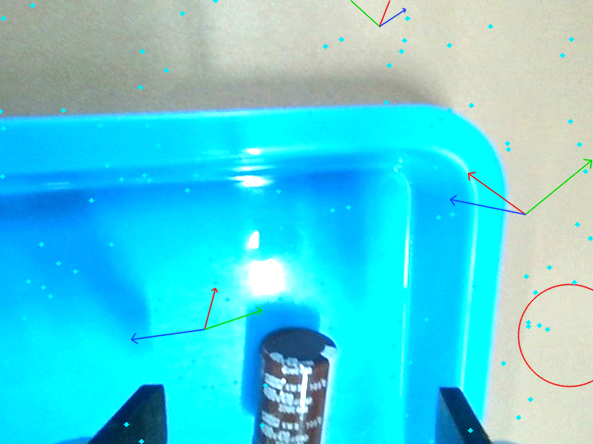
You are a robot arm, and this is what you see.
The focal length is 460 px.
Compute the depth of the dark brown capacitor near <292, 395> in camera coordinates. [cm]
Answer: 16.3
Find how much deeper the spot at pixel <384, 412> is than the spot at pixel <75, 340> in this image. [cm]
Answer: 4.2
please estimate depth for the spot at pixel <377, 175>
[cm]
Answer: 18.0
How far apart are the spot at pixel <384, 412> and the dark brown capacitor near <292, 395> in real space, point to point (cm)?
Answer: 7.0
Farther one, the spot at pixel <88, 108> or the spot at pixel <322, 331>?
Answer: spot at pixel <322, 331>
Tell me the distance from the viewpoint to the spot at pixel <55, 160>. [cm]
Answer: 12.8
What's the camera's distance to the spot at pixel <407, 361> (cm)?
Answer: 20.4
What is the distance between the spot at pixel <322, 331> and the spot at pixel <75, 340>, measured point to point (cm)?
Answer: 9.3
